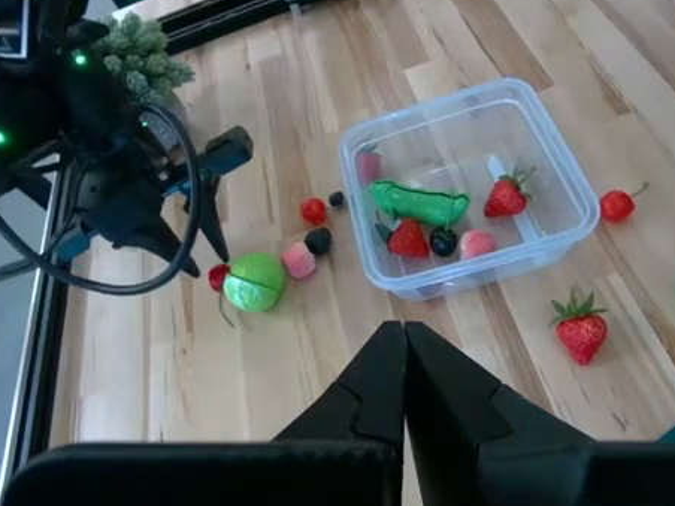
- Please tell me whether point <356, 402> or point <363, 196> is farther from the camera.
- point <363, 196>
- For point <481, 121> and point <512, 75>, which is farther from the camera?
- point <512, 75>
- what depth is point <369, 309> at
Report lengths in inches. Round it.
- 16 in
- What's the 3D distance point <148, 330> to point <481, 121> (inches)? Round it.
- 14 in
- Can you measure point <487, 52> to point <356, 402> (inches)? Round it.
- 21 in
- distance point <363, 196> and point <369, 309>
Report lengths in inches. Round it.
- 4 in
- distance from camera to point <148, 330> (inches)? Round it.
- 18 in
